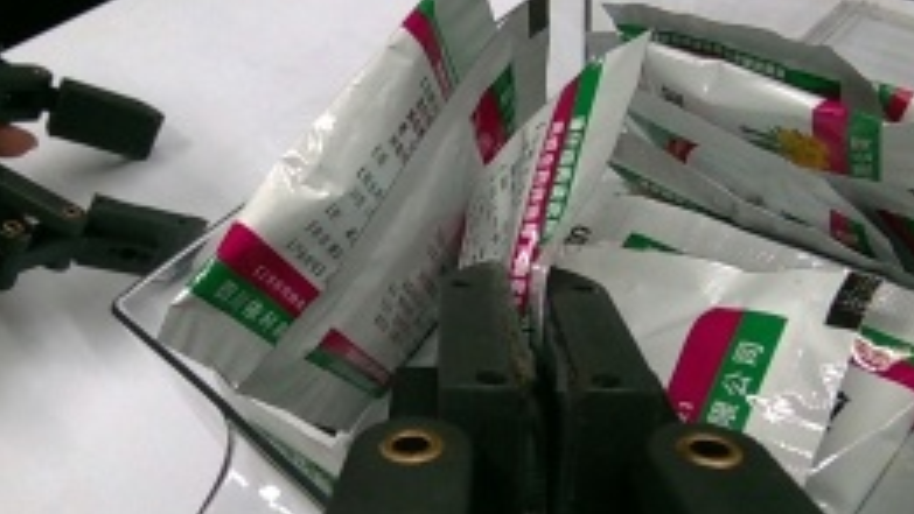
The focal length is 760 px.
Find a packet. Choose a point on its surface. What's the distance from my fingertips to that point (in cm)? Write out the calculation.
Where the fingertips would meet: pixel (514, 348), depth ≈ 11.2 cm
Packet: pixel (299, 225), depth ≈ 13.1 cm
Forward = object depth − fingertip depth = 13.1 − 11.2 = 1.9 cm
Right of the fingertips ≈ -3.5 cm
Down from the fingertips ≈ -2.0 cm
Distance = √(forward² + right² + down²) = √(1.9² + (-3.5)² + (-2.0)²) = 4.5 cm
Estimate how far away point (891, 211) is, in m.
0.138
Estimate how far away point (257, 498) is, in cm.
21.1
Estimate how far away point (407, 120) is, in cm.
13.6
